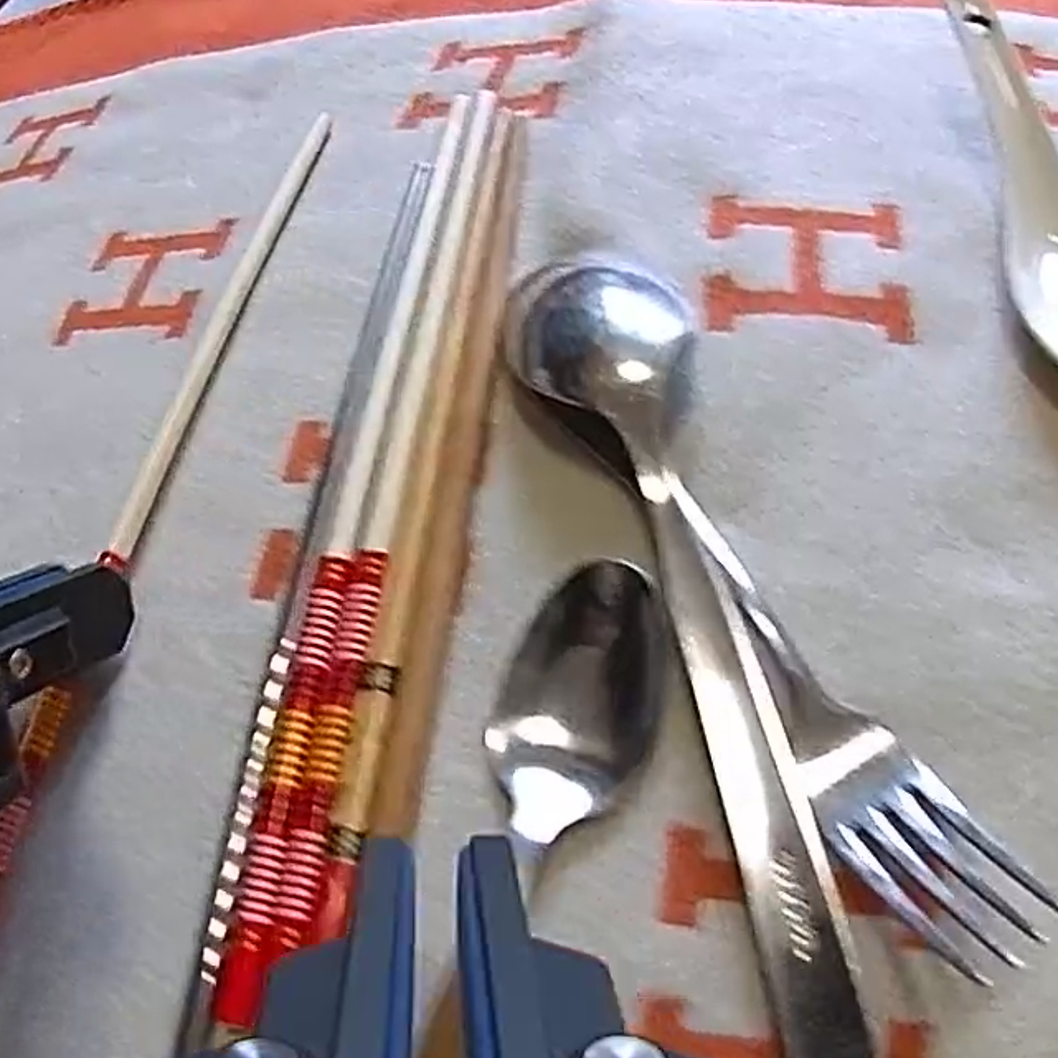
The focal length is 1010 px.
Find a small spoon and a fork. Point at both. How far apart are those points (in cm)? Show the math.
Small spoon: at (576, 713), depth ≈ 16.5 cm
Fork: at (898, 824), depth ≈ 14.5 cm
Difference across the image ≈ 5.3 cm
Depth difference = 16.5 - 14.5 = 2.0 cm
Distance = √(difference across the image² + depth difference²) = √(5.3² + 2.0²) = 5.7 cm
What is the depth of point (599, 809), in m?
0.162
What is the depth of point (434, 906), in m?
0.162
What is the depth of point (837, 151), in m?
0.217
